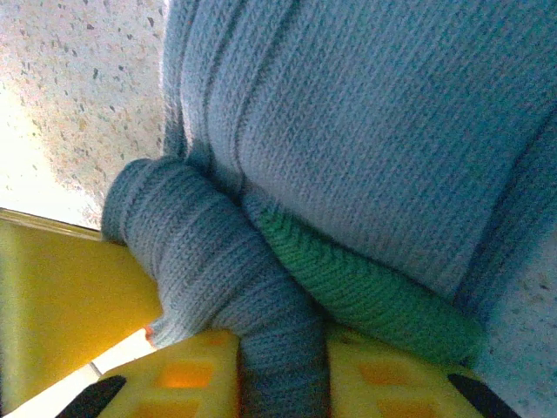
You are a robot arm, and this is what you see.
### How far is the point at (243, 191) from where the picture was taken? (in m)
0.089 meters

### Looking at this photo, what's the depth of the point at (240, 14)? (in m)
0.071 meters

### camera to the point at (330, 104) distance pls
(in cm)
7.1 centimeters

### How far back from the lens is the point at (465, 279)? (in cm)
7.3 centimeters

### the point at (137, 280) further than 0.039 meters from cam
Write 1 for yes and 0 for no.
1

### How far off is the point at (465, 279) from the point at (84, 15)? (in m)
0.135 meters

